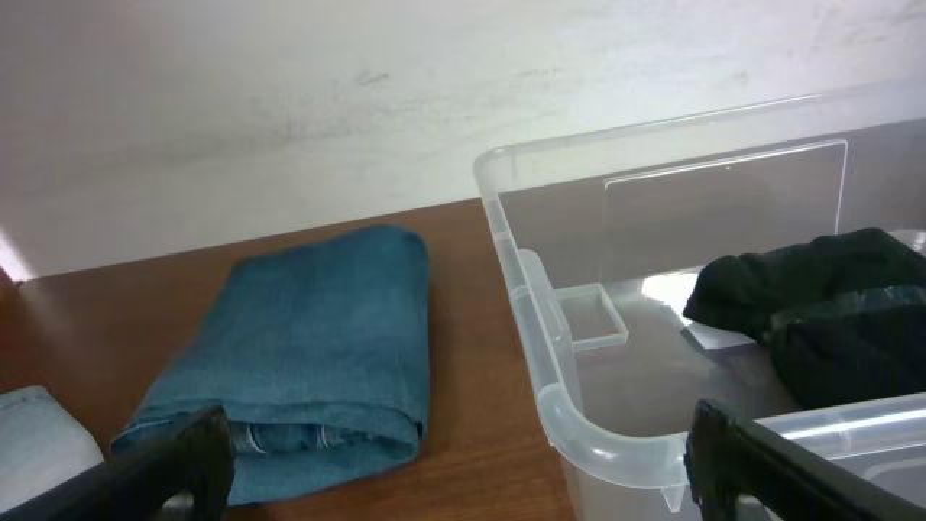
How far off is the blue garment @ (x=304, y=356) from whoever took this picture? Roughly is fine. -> 32 centimeters
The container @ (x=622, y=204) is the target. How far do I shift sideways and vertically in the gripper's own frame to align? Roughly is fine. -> right by 13 centimeters / down by 5 centimeters
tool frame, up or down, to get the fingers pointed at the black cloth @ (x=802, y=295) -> down
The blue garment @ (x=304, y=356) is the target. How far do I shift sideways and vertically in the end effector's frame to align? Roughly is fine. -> left by 11 centimeters / down by 12 centimeters
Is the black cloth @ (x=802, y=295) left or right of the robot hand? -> right
